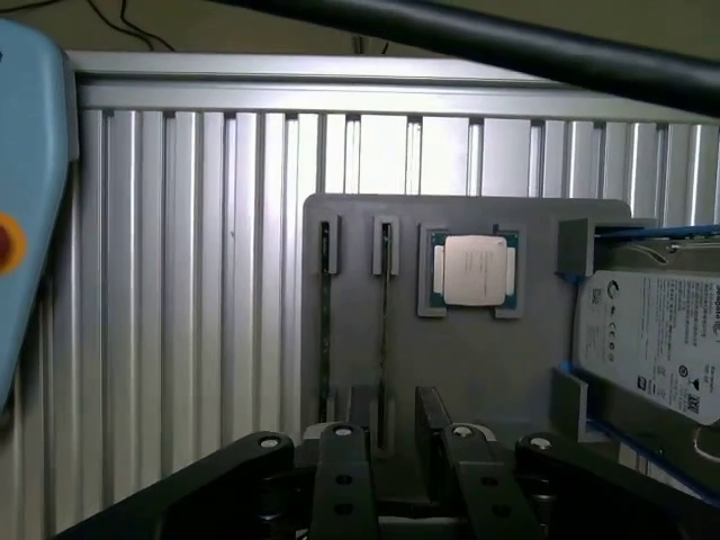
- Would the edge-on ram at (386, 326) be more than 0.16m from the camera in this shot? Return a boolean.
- True
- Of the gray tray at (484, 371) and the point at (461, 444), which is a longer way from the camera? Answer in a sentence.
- Comparing the point at (461, 444) and the gray tray at (484, 371), the more distant object is the gray tray at (484, 371).
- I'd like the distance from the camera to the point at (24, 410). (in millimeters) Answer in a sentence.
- In this image, the depth of the point at (24, 410) is roughly 298mm.
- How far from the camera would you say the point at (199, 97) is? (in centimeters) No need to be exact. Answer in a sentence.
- Along the camera's viewing axis, the point at (199, 97) is 29cm out.
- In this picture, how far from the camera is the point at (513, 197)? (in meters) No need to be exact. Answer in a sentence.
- From the lens, the point at (513, 197) is about 0.28m away.
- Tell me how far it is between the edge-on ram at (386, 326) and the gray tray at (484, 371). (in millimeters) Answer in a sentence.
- Between the edge-on ram at (386, 326) and the gray tray at (484, 371), the distance is 69mm.
